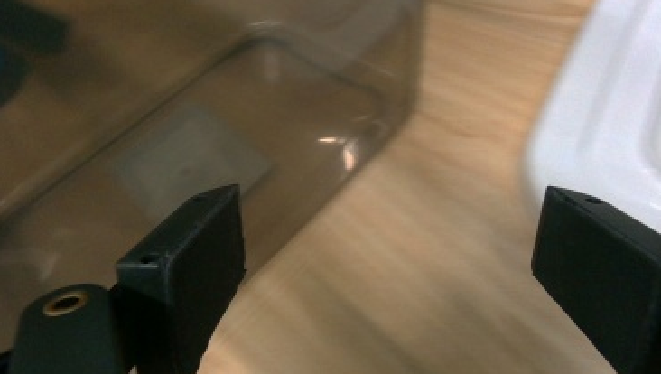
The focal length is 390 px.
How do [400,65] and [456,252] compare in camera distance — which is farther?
[400,65]

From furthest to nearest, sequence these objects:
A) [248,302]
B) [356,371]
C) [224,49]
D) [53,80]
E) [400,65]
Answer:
[53,80]
[224,49]
[400,65]
[248,302]
[356,371]

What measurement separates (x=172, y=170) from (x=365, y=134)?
3.54 inches

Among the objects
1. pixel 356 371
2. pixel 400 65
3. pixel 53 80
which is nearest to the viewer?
pixel 356 371

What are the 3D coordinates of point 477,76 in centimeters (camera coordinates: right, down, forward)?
(6.7, -5.0, 17.5)

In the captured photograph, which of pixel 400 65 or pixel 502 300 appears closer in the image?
pixel 502 300

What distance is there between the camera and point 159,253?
64 mm

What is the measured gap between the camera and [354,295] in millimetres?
133

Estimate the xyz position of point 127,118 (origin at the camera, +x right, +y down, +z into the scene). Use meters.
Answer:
(-0.107, -0.036, 0.212)

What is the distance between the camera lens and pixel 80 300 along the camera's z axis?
2.41 inches

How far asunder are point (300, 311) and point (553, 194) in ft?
0.286

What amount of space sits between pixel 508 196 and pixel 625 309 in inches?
3.07

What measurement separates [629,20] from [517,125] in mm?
83

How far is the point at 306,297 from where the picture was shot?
0.136 metres

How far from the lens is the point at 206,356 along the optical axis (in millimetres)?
132

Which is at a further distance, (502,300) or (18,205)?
(18,205)

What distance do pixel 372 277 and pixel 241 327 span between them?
48 millimetres

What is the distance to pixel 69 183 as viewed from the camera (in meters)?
0.194

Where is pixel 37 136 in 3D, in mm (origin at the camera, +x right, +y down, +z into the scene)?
(-159, -27, 220)

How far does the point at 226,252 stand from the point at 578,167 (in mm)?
128

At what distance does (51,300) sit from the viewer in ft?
0.200

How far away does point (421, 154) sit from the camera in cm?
15.8

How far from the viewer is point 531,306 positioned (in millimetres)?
118
